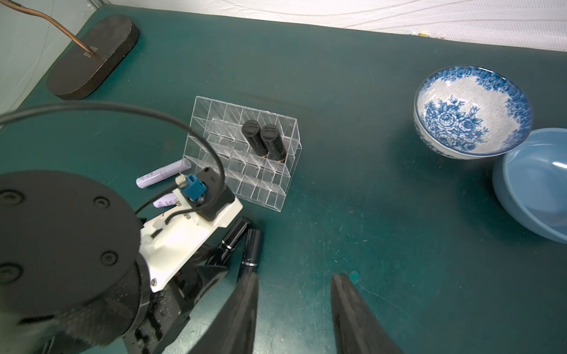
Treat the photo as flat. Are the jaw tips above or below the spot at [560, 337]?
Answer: above
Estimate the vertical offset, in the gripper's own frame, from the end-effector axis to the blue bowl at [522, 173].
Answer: down by 0.9 inches
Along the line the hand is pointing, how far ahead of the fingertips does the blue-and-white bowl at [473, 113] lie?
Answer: approx. 8.3 inches
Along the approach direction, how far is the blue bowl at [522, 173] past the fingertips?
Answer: approx. 6.2 inches
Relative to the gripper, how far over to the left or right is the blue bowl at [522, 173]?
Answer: right by 11.2 inches
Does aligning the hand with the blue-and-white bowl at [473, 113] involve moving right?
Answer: yes
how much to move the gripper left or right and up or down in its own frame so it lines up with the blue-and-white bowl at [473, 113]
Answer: right by 9.6 inches; up by 1.4 inches
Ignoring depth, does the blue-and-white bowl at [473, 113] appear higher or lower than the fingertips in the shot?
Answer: higher
